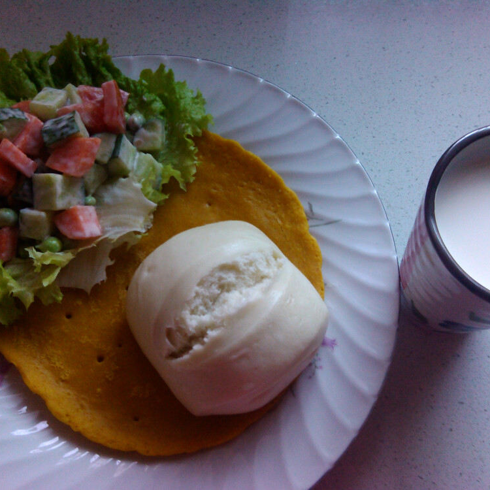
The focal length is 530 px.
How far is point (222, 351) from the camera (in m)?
0.204
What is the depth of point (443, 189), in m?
0.209
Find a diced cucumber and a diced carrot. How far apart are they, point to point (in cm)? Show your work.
Diced cucumber: at (57, 191), depth: about 23.5 cm
Diced carrot: at (74, 156), depth: about 23.9 cm
Offset in the image plane: about 1.8 cm
Depth offset = 23.9 - 23.5 = 0.4 cm
Distance = sqrt(offset in the image plane^2 + depth offset^2) = sqrt(1.8^2 + 0.4^2) = 1.8 cm
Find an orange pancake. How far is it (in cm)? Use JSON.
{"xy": [104, 338], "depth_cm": 24.1}
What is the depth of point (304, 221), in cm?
25.1
